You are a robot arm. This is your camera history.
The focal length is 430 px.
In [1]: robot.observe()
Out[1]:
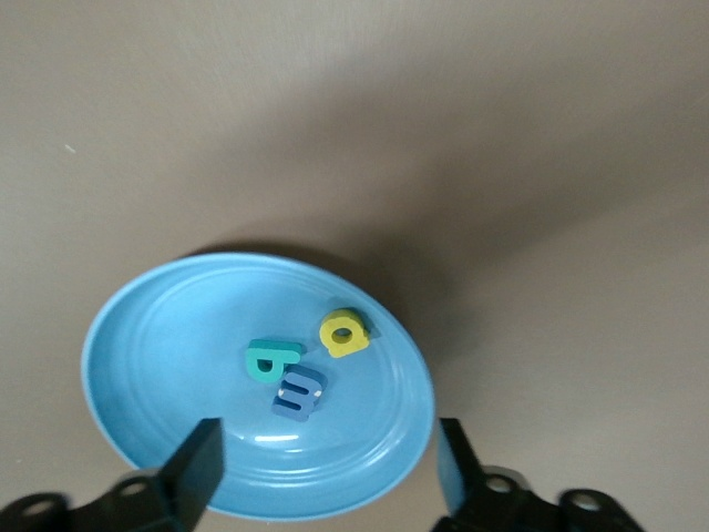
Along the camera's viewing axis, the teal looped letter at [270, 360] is 0.252 metres out.
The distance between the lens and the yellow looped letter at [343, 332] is 0.239 metres.
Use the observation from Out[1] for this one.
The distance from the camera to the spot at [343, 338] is 0.238 metres.
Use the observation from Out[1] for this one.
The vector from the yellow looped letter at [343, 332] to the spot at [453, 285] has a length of 0.065 metres.
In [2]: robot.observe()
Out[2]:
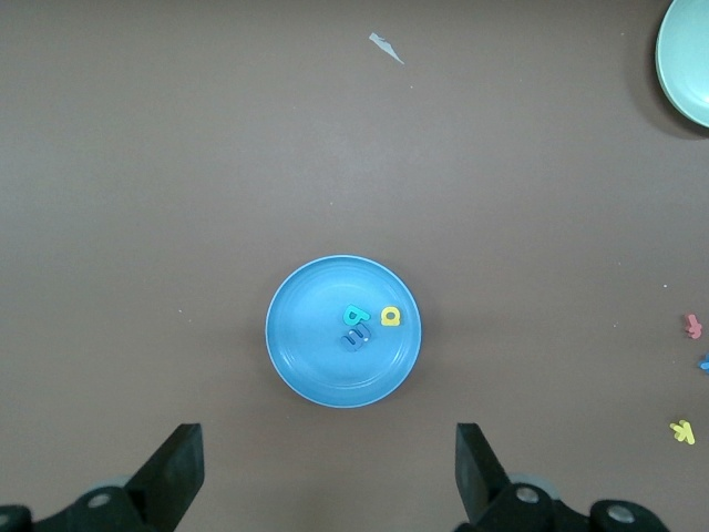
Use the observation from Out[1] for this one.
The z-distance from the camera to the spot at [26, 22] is 0.183 metres.
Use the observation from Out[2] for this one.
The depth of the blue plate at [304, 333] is 0.564 metres.
